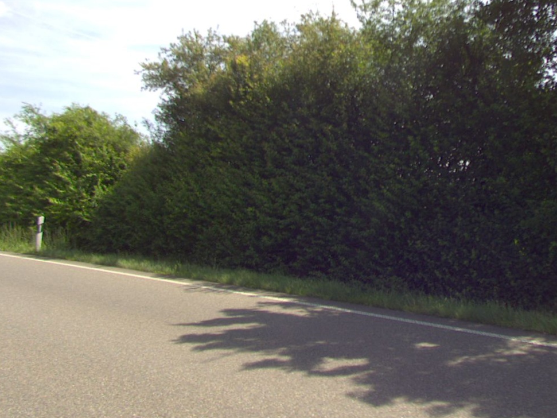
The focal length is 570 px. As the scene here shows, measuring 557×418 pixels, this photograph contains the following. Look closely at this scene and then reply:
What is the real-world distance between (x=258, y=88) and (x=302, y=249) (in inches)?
148

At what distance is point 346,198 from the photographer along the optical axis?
36.3ft

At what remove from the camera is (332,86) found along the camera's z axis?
11803 mm

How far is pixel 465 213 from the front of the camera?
30.7 ft

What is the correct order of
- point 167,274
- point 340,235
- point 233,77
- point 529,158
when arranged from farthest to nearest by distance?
1. point 233,77
2. point 167,274
3. point 340,235
4. point 529,158

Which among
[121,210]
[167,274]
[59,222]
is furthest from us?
[59,222]

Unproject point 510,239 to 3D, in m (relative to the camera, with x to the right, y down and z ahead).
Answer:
(3.89, 0.50, 9.23)

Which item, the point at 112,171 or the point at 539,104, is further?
the point at 112,171

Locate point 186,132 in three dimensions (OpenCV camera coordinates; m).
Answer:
(-2.55, -2.09, 16.46)

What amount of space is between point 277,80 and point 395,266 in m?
5.47

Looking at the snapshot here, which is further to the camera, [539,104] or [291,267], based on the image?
[291,267]

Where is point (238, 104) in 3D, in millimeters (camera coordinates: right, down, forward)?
(-936, -2447, 13949)

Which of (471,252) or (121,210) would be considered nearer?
(471,252)

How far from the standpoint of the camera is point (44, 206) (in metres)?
20.5

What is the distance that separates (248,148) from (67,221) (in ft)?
26.6

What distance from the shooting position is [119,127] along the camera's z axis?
68.4 feet

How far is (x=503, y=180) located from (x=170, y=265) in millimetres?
8461

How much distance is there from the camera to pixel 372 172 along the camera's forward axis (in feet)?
35.0

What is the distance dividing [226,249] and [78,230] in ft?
25.3

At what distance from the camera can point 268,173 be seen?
1302 centimetres

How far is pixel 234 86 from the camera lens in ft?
47.6

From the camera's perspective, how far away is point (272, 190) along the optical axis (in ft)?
41.5

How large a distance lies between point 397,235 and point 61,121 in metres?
15.8
